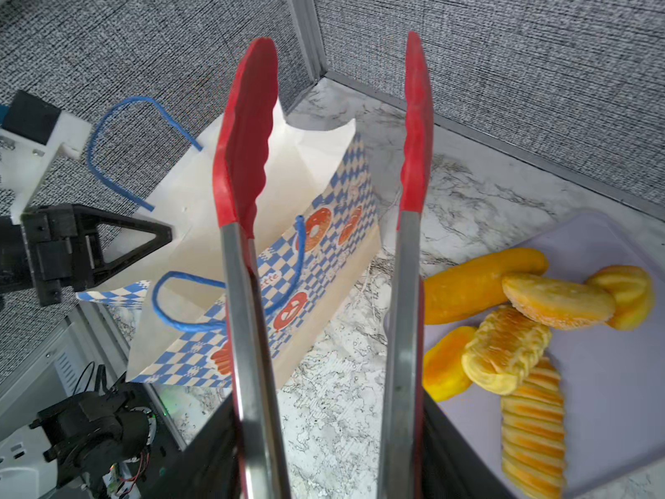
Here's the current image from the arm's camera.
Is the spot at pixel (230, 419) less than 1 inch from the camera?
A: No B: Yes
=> A: No
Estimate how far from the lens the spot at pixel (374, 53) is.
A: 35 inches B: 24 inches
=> B: 24 inches
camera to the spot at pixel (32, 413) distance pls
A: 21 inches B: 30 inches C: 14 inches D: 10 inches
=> A: 21 inches
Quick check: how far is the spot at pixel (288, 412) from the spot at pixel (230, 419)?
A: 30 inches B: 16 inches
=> B: 16 inches
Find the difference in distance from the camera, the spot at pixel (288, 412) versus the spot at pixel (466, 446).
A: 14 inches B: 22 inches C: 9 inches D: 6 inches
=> A: 14 inches
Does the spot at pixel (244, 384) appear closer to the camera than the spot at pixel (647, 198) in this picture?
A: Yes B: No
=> A: Yes
